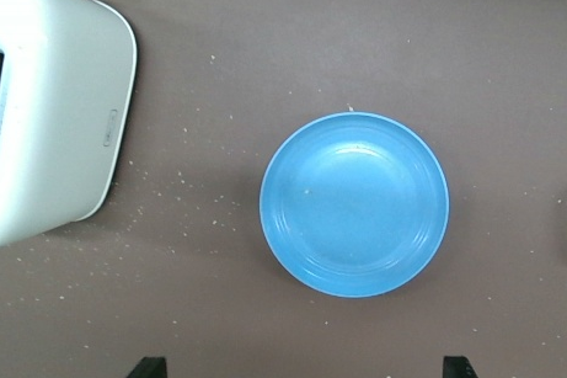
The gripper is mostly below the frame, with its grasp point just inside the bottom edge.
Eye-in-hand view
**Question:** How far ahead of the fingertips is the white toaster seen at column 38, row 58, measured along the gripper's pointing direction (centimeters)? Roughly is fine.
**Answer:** 19

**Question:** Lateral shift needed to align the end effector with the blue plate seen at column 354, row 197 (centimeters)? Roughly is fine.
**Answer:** 3 to the right

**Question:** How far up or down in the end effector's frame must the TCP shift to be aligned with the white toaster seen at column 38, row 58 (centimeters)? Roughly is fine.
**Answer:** 14 up

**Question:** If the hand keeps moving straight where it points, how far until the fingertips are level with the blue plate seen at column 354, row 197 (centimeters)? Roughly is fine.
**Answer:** 36

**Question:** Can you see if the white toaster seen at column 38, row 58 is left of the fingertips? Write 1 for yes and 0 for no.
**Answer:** 1

